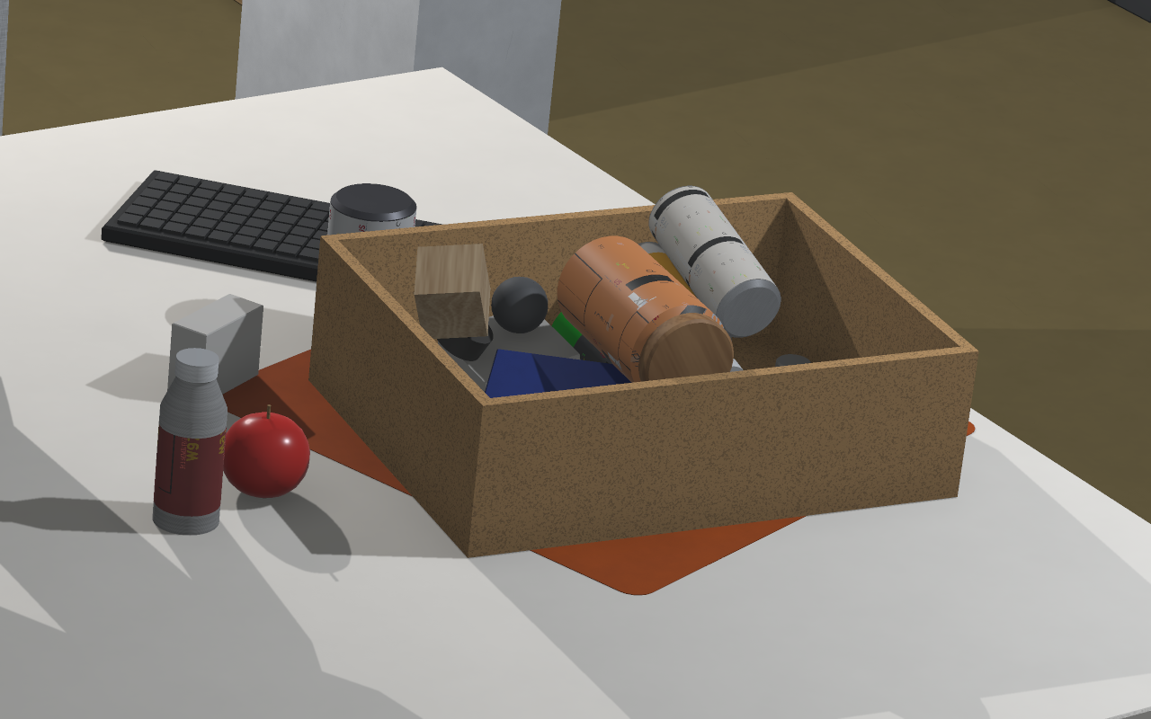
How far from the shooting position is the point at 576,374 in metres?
3.521

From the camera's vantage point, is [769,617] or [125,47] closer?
[769,617]

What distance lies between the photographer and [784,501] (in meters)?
3.513

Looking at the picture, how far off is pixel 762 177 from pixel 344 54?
1.046m

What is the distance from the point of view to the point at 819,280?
3.724 meters

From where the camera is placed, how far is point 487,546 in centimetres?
341.6

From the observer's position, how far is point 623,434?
11.239ft

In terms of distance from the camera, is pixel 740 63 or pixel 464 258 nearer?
pixel 464 258

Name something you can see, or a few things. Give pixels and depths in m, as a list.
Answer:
- ball [519,305]: 3.591 m
- box [224,336]: 3.593 m

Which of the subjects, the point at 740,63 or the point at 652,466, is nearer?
the point at 652,466

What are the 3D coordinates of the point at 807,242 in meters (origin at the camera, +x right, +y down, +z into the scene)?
(0.180, -0.091, 3.736)

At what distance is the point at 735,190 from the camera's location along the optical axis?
5.870m

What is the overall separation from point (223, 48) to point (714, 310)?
2628 millimetres

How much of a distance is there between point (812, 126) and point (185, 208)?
7.522ft

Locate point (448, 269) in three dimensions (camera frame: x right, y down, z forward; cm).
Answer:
(-9.3, -6.6, 353.6)

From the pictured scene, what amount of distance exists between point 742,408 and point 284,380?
39.0 centimetres

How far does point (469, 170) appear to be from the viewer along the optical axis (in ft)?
13.334

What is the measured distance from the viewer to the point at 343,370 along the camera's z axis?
3.590 m
